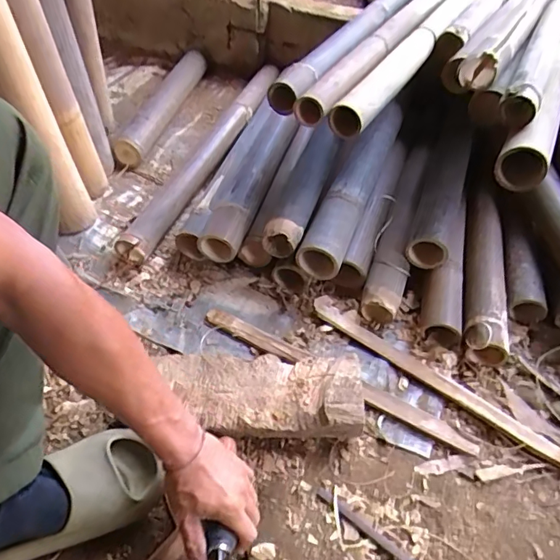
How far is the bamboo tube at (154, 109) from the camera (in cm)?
103.1
